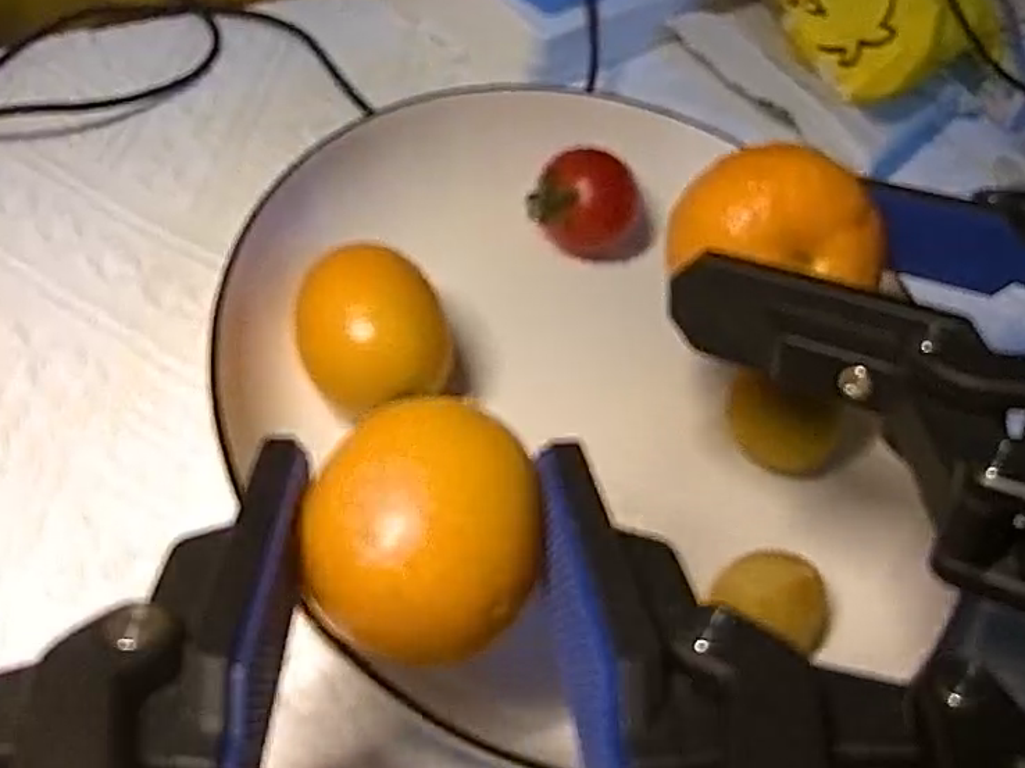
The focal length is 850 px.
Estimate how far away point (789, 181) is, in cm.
14.8
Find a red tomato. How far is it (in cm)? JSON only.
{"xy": [588, 196], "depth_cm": 21.0}
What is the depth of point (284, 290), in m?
0.177
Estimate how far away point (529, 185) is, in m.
0.225
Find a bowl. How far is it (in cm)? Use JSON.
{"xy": [572, 346], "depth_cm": 20.4}
